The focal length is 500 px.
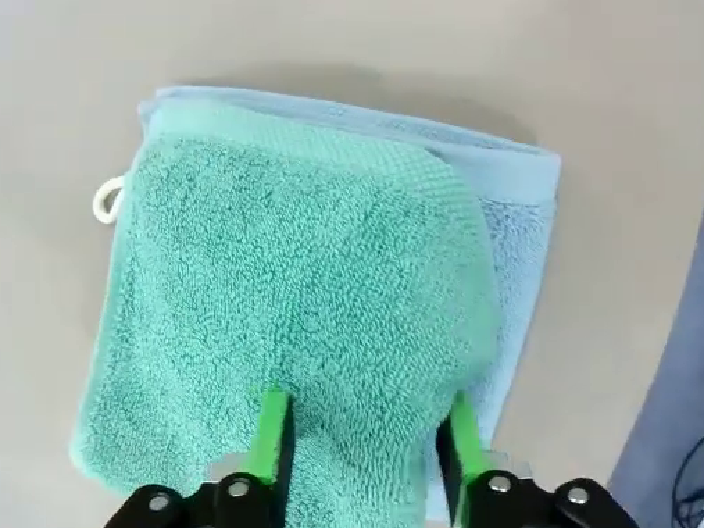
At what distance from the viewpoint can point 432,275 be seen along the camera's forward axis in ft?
0.489

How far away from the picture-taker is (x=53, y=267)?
0.262 metres

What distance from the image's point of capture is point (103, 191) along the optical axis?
0.242 metres

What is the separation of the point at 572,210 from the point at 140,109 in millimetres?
207

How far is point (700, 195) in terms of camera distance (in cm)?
19.3

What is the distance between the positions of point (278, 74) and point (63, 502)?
35.2cm

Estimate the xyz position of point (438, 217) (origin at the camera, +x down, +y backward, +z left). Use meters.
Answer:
(-0.014, -0.151, -0.026)

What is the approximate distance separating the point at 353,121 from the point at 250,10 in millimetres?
73

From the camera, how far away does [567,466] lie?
23.9 cm

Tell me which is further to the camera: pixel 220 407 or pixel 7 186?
pixel 7 186

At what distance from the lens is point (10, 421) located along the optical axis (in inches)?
12.19

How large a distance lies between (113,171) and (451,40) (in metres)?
0.177

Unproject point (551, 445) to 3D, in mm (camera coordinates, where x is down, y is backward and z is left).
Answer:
(93, -237, -105)

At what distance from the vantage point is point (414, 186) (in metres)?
0.151

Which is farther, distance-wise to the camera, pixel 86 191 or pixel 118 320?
pixel 86 191

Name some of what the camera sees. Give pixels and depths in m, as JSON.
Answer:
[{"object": "grey-blue towel", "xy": [513, 227], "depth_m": 0.185}, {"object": "sea-green towel", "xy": [289, 366], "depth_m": 0.155}]

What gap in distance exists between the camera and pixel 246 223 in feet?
0.515

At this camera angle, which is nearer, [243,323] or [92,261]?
[243,323]
